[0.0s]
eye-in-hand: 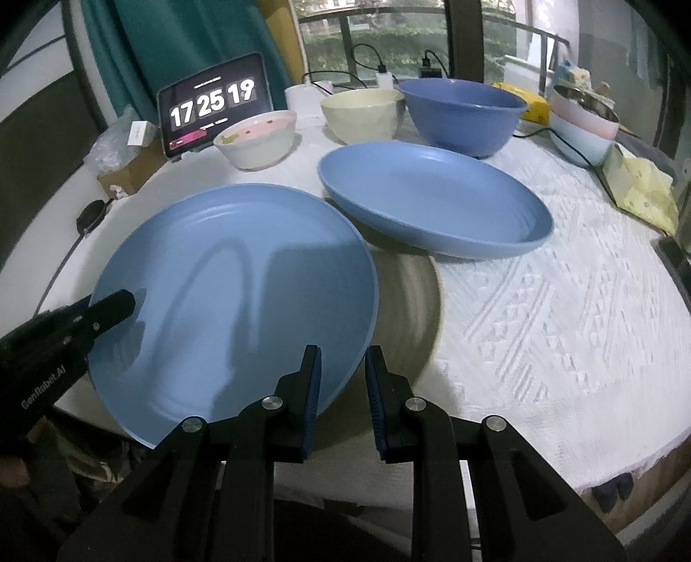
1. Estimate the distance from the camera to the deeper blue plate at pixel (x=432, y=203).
The deeper blue plate at pixel (x=432, y=203) has a depth from the camera of 21.6 cm.
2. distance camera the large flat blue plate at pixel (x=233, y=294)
The camera is separated from the large flat blue plate at pixel (x=233, y=294) by 17.2 cm.
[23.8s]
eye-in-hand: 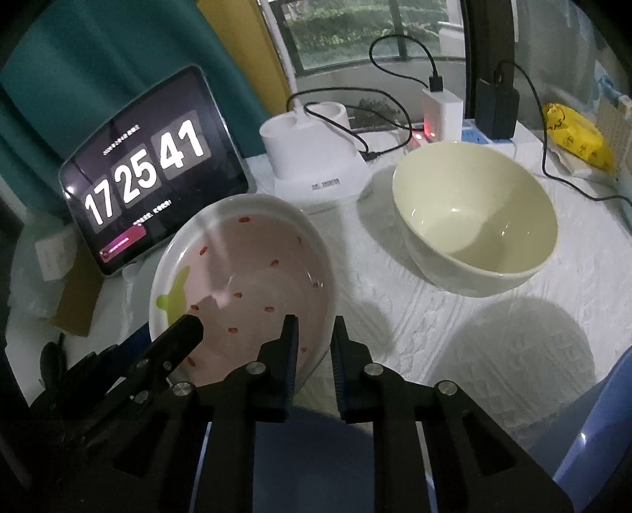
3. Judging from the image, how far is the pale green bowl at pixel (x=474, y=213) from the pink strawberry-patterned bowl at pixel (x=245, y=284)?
Taking depth into account, the pale green bowl at pixel (x=474, y=213) and the pink strawberry-patterned bowl at pixel (x=245, y=284) are 20.1 cm apart.
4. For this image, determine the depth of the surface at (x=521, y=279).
Looking through the camera, the surface at (x=521, y=279) is about 9.0 cm away.
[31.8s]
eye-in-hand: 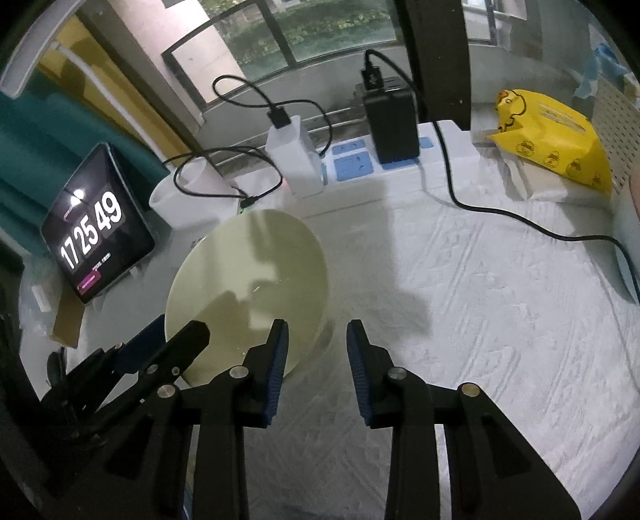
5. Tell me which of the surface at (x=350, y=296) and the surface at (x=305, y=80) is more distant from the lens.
From the camera's viewpoint, the farther of the surface at (x=350, y=296) and the surface at (x=305, y=80) is the surface at (x=305, y=80).
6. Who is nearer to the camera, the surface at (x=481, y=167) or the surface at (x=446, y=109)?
From the camera's viewpoint, the closer of the surface at (x=481, y=167) and the surface at (x=446, y=109) is the surface at (x=481, y=167).
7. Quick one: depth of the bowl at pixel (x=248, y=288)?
From the lens, the bowl at pixel (x=248, y=288) is about 19.4 cm away.
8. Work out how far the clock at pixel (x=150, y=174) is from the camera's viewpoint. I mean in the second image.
Relative to the camera, the clock at pixel (x=150, y=174) sits at a depth of 21.9 cm.
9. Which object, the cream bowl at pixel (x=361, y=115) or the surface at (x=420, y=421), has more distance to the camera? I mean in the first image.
As for the cream bowl at pixel (x=361, y=115) and the surface at (x=420, y=421), the farther away is the cream bowl at pixel (x=361, y=115).
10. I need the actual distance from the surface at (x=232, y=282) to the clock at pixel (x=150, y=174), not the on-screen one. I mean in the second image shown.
The estimated distance from the clock at pixel (x=150, y=174) to the surface at (x=232, y=282) is 17.5 cm.
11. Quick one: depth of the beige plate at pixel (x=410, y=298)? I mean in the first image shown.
In camera coordinates, the beige plate at pixel (x=410, y=298) has a depth of 16.3 cm.
